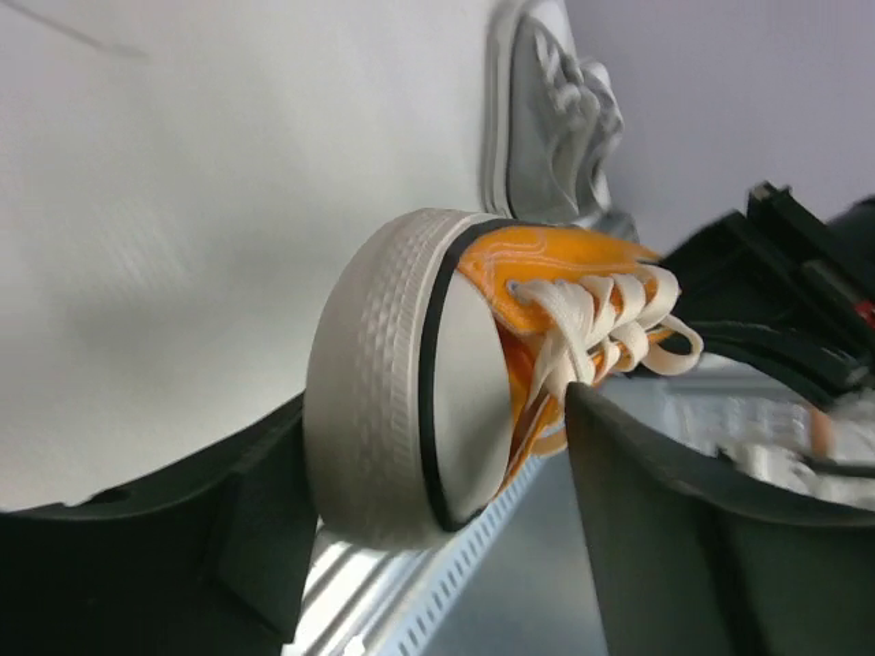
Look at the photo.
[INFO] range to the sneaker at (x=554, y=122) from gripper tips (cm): 41.2
